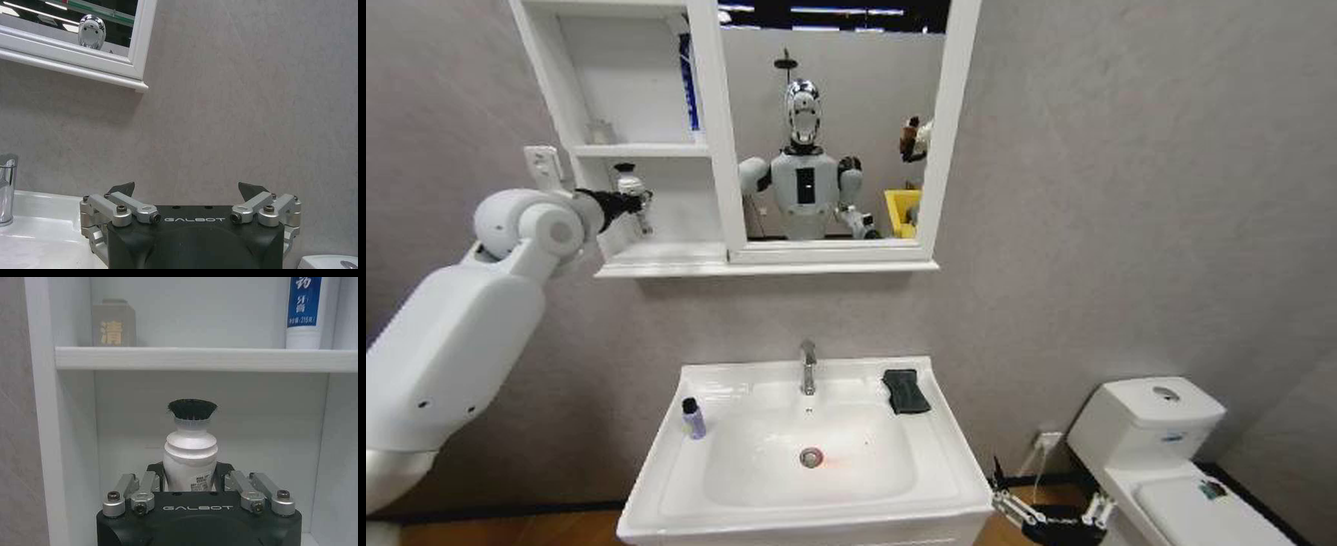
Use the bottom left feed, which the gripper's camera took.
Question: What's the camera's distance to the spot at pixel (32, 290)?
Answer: 7.1 inches

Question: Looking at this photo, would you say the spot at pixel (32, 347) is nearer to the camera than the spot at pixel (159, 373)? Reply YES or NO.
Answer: YES

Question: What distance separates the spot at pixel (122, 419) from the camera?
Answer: 11.5 inches

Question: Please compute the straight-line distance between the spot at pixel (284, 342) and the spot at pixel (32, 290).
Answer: 9.5 inches

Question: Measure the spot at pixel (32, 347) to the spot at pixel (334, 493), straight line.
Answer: 12.5 inches

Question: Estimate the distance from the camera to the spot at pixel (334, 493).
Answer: 10.6 inches

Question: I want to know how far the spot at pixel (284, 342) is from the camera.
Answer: 10.9 inches

